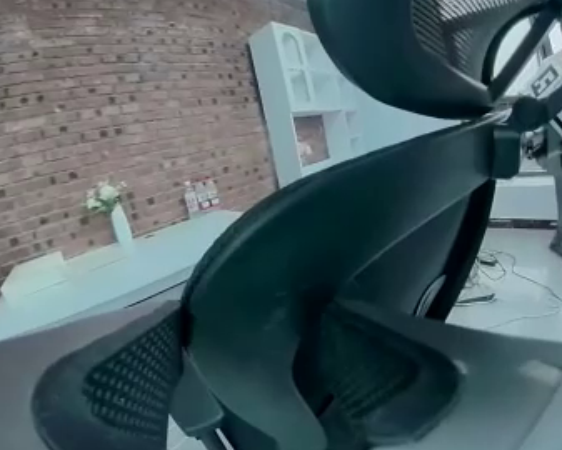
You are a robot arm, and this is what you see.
Of the surface at (34, 124) and the surface at (90, 92), is the latter farther from the camera? Yes or no?
=> Yes
Let me know the depth of the surface at (229, 175). Tell me briefly.
=> 1.653 m from the camera.
The surface at (204, 152) is how far from the camera? Tell me briefly.
=> Around 1.497 m.
Estimate the camera's range to the surface at (50, 219). Answer in a sentence.
=> I'd estimate 0.939 m.
Where along the depth axis is the surface at (376, 135), counting from the camera? Answer in a sentence.
=> The surface at (376, 135) sits about 2.442 m away.
How far off is the surface at (34, 124) from the surface at (376, 135)? Tell me briefly.
=> Looks like 2.757 m.
What distance separates the surface at (44, 150) from the camera? Tell me briefly.
=> 0.867 m.
How far off is the surface at (204, 152) from the surface at (44, 150)? Tell me briefly.
=> Estimated: 0.908 m.
